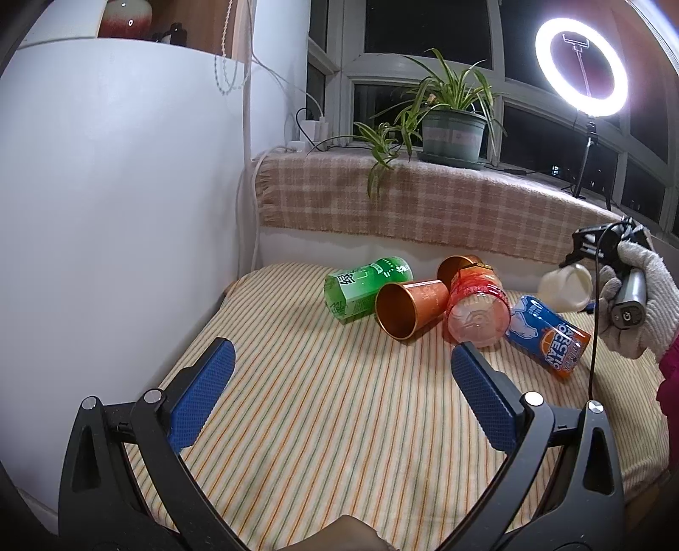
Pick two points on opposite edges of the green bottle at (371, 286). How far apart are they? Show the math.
True span ≈ 12.4 cm
Edge pixels: (325, 300), (412, 275)
Span in the image = √((412 − 325)² + (300 − 275)²) = 91 px
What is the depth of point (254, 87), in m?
0.390
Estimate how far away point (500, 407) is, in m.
0.063
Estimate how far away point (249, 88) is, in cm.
37.2
